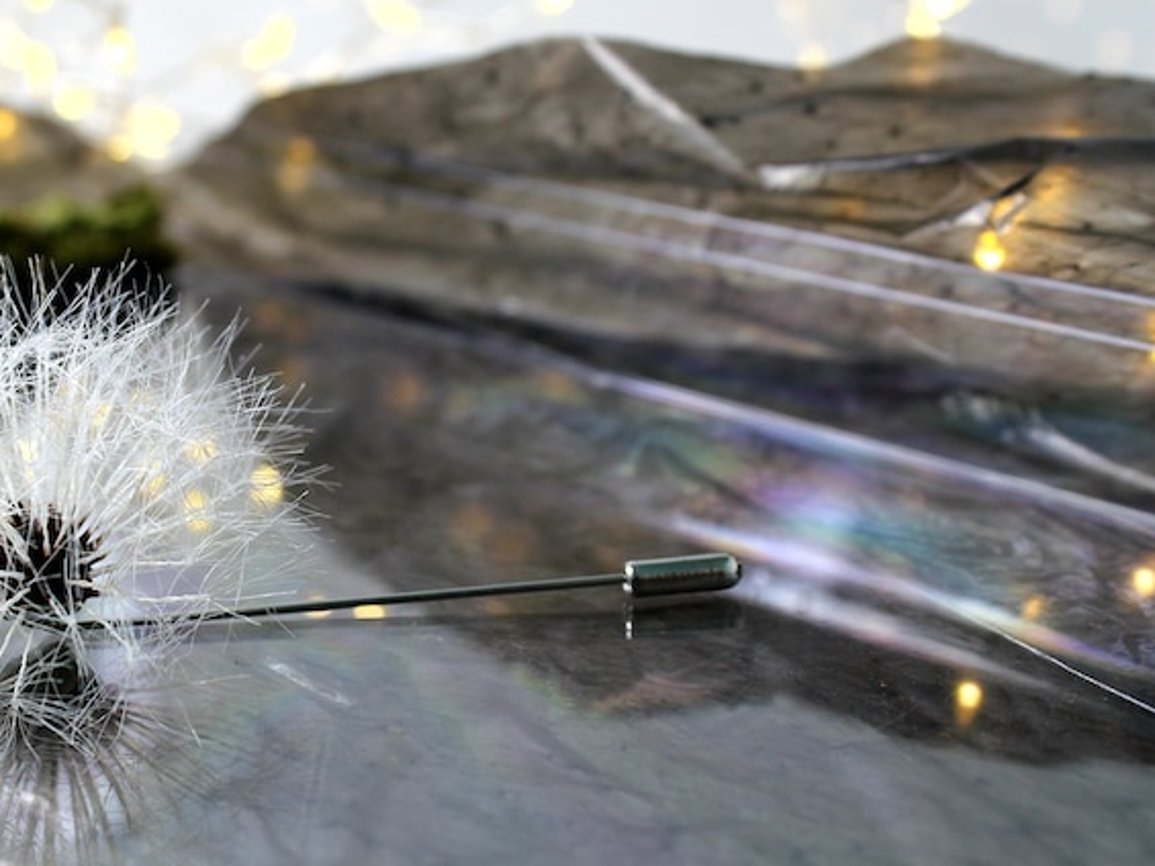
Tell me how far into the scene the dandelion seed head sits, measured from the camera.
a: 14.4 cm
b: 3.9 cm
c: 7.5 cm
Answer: a
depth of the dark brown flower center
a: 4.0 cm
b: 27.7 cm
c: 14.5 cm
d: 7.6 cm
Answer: c
